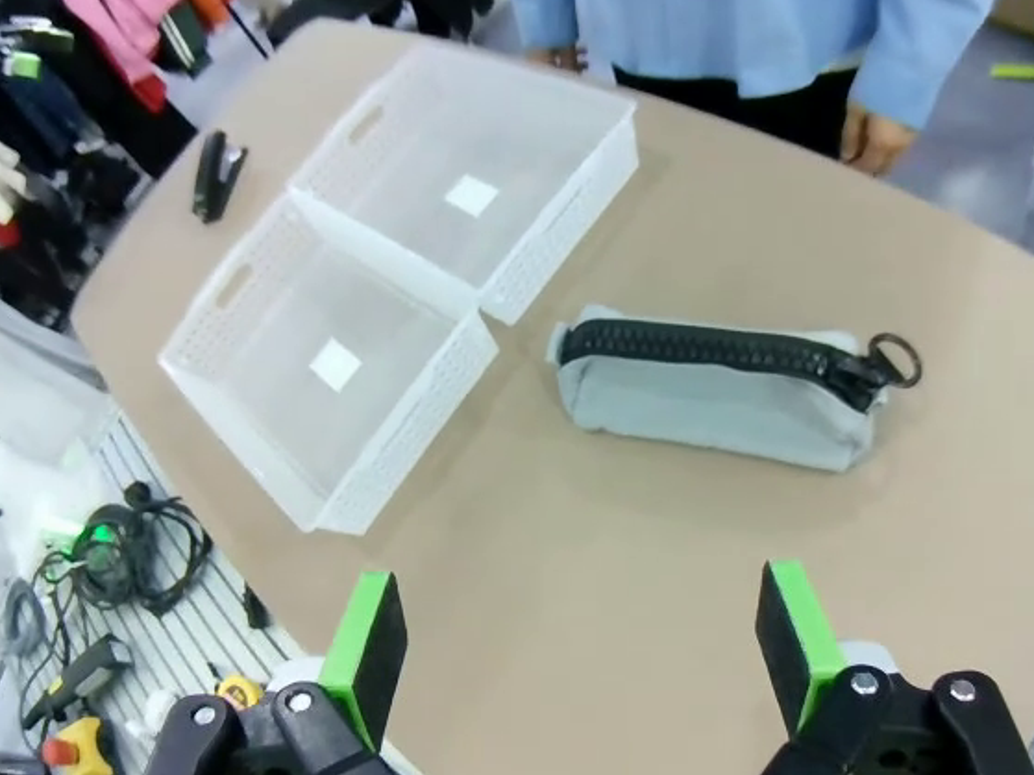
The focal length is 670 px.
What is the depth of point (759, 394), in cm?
47.2
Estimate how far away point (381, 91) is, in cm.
64.0
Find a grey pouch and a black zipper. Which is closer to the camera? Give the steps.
Grey pouch: pixel (774, 420), depth ≈ 46.1 cm
Black zipper: pixel (855, 378), depth ≈ 38.1 cm
Compare the depths: 38.1 < 46.1
Answer: black zipper
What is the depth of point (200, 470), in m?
0.61
